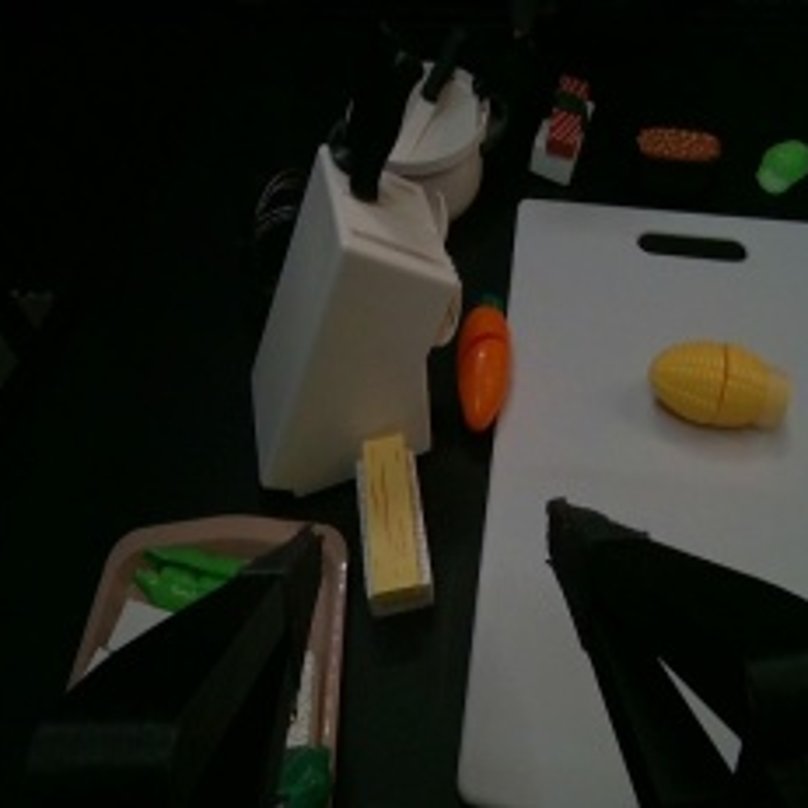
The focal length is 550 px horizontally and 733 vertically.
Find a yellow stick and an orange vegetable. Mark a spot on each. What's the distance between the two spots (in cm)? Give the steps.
Yellow stick: at (393, 519), depth ~ 30.1 cm
Orange vegetable: at (484, 362), depth ~ 35.0 cm
Gap across the image ~ 9.0 cm
Depth gap = 35.0 - 30.1 = 4.9 cm
Total distance = sqrt(gap across the image**2 + depth gap**2) = sqrt(9.0**2 + 4.9**2) = 10.2 cm
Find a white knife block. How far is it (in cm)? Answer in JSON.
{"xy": [341, 316], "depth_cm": 26.6}
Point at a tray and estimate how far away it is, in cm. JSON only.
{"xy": [334, 617], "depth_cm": 30.0}
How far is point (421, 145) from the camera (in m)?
0.411
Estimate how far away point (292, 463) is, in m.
0.320
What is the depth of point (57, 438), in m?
0.383
